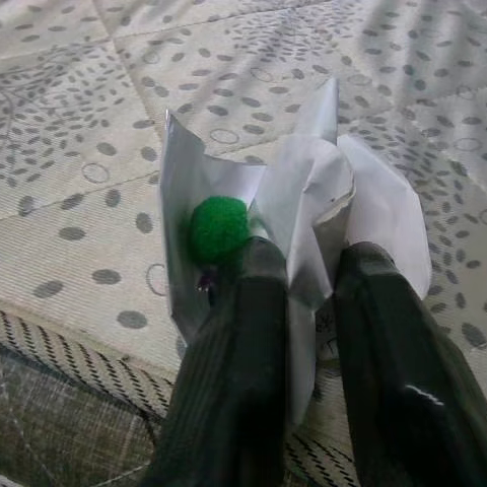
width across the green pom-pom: 1.5 cm.
